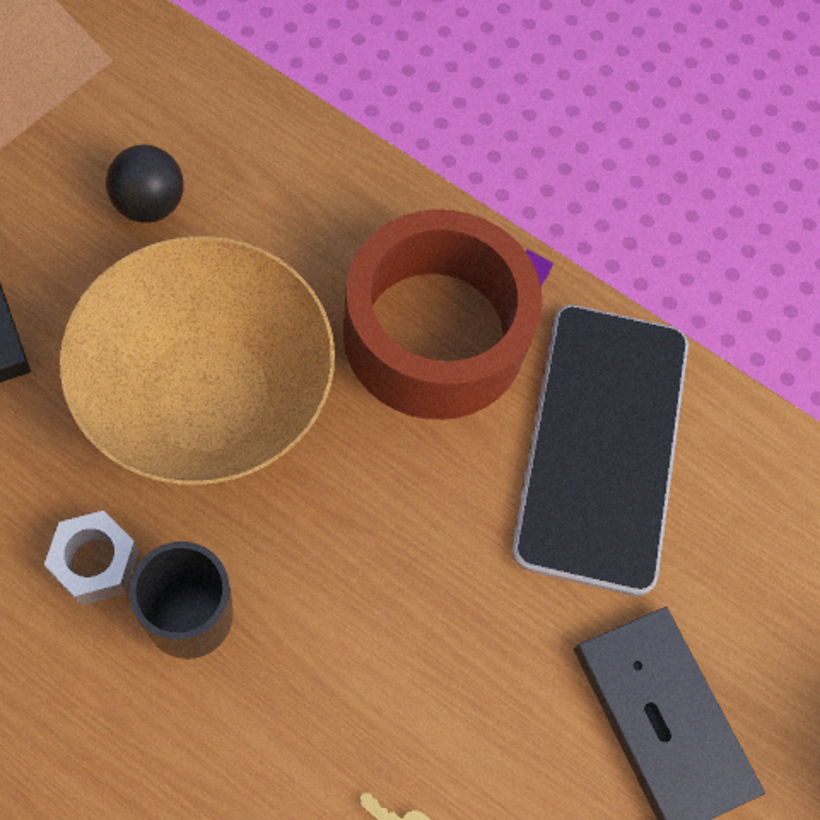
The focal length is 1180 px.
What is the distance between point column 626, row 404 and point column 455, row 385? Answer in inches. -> Approx. 4.1 inches.
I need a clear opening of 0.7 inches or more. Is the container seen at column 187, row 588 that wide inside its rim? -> Yes.
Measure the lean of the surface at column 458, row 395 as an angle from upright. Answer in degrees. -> Approx. 0°.
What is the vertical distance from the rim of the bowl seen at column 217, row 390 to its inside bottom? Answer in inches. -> Approx. 1.8 inches.
